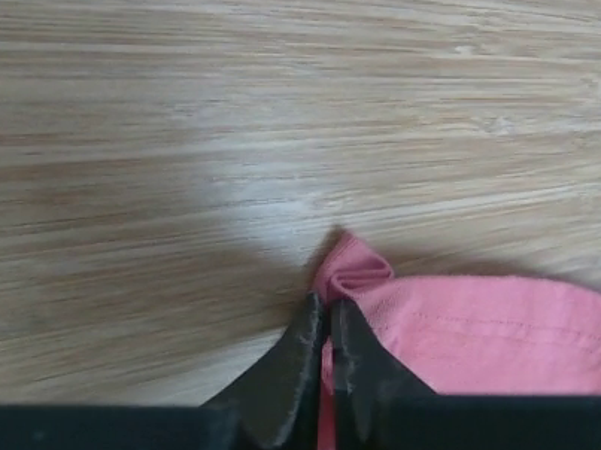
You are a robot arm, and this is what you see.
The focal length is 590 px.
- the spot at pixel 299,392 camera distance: 3.3 inches.
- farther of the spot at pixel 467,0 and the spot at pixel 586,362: The spot at pixel 586,362.
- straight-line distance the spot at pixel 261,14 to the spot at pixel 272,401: 3.3 inches.
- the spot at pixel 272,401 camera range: 3.1 inches.
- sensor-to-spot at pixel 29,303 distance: 4.7 inches.
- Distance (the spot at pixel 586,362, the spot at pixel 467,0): 5.5 inches.
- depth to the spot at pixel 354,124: 5.7 inches.
